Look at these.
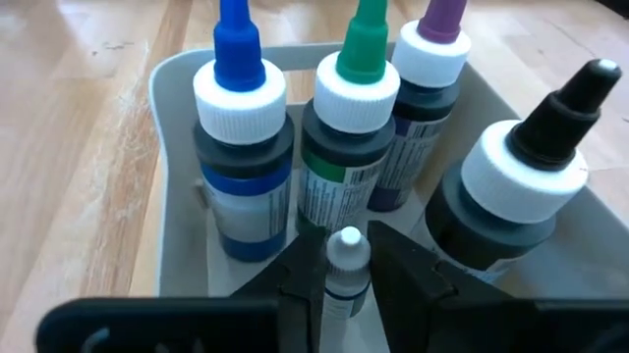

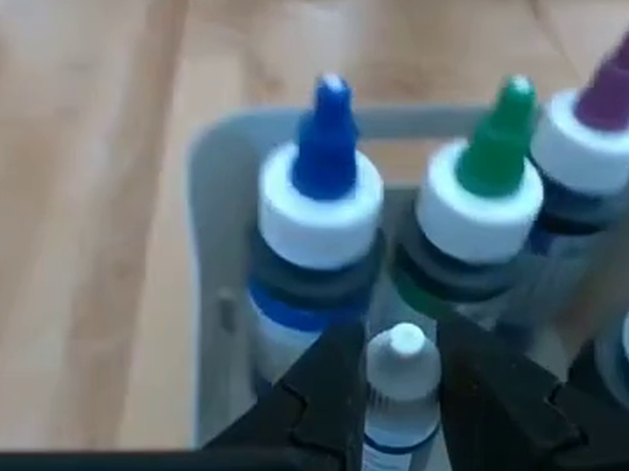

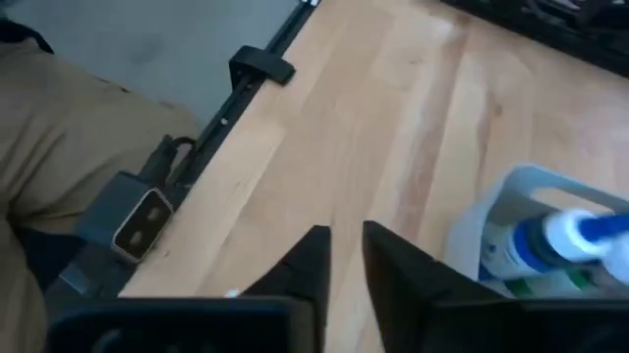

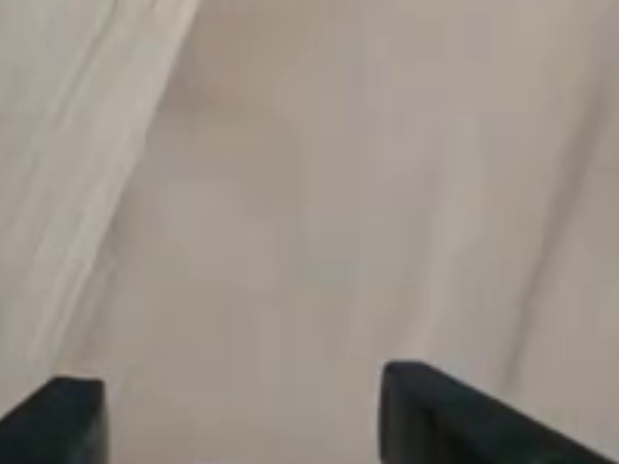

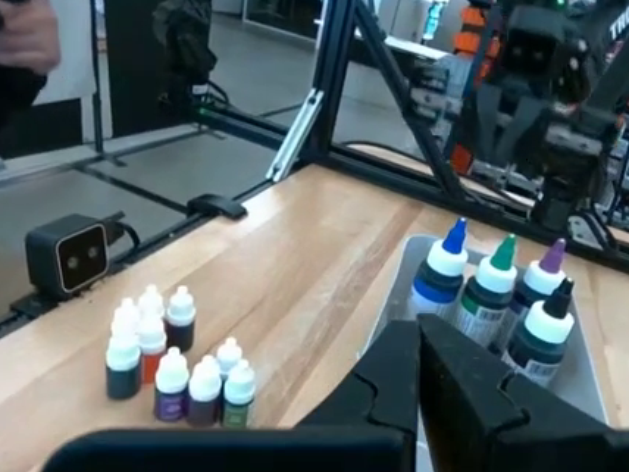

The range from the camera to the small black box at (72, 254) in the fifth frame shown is 358 mm.
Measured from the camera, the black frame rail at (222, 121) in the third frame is 287 mm away.
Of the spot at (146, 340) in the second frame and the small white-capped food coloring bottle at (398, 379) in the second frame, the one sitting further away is the spot at (146, 340) in the second frame.
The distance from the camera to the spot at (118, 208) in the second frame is 250 mm.
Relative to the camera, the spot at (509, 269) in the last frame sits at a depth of 327 mm.
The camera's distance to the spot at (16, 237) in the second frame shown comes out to 237 mm.
